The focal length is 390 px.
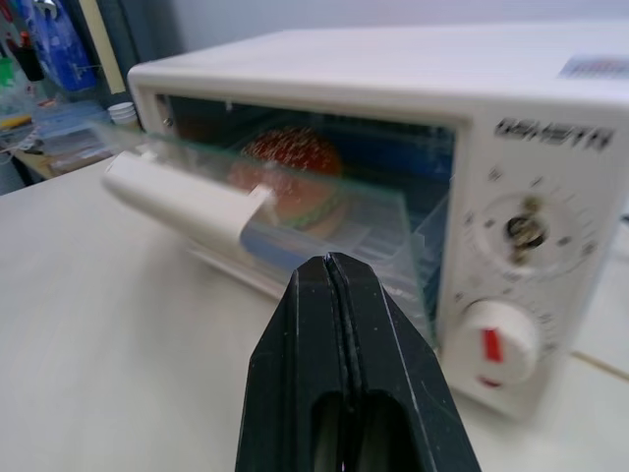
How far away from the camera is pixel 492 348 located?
0.179m

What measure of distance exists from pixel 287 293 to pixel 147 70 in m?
0.276

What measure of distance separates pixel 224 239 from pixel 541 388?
6.69 inches

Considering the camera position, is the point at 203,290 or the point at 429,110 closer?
the point at 429,110

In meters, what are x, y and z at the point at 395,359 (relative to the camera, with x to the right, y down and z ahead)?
(0.014, 0.020, 0.062)

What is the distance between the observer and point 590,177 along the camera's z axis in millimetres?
131

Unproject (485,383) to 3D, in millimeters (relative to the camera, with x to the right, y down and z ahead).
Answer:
(92, 78, 202)

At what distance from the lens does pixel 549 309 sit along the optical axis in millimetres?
164

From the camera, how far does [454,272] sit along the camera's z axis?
0.191 metres

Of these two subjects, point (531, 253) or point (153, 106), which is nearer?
point (531, 253)

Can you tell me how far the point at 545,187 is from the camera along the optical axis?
0.466 feet

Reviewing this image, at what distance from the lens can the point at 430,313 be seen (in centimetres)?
21.8

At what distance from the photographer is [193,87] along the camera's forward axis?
26.1cm

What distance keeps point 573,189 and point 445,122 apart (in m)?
0.053

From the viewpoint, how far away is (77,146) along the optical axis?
1.046 metres

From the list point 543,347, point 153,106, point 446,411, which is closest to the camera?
point 446,411

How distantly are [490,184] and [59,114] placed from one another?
1.273m

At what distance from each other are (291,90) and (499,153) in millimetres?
109

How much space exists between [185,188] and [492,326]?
16.7 cm

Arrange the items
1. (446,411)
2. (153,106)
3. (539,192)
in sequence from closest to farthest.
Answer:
(446,411) → (539,192) → (153,106)

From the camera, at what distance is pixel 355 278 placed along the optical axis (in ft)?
0.258

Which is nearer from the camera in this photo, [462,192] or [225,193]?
[462,192]

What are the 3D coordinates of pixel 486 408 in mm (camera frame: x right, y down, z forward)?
(102, 101, 223)
